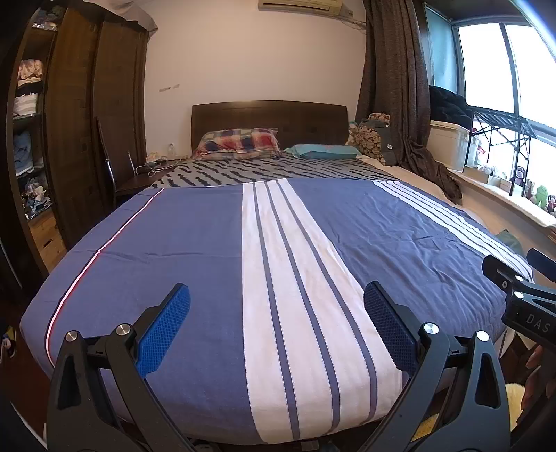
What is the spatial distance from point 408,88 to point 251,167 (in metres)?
1.289

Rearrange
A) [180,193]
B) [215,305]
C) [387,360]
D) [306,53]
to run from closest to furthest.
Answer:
[387,360] → [215,305] → [180,193] → [306,53]

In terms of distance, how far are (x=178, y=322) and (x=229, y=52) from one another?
7.244 feet

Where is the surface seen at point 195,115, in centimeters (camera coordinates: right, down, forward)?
(-76.8, -99.3, 166.8)

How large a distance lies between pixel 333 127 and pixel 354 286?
1.859m

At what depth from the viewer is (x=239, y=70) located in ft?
5.203

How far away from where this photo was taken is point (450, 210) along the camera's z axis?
70.1 cm

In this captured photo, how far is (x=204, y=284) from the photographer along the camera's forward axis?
1.160 ft

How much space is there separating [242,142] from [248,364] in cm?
151.3

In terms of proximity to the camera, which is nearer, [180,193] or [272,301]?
[272,301]

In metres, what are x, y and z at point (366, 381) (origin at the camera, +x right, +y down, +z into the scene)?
(0.109, 0.196, 0.197)

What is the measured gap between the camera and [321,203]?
0.703 m

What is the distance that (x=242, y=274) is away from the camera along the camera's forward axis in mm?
385

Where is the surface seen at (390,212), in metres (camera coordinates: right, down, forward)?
(0.381, -0.039, 0.661)

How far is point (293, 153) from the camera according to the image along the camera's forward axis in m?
1.616

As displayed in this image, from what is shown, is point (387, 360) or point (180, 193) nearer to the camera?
point (387, 360)

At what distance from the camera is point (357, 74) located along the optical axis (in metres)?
1.668

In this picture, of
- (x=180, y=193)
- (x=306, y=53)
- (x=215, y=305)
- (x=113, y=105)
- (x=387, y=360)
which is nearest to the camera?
(x=387, y=360)

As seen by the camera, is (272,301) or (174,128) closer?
(272,301)

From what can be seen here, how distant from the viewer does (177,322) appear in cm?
8.8

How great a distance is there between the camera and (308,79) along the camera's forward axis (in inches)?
66.25

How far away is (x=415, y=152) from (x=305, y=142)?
3.242 ft

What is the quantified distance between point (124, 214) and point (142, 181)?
0.860 meters
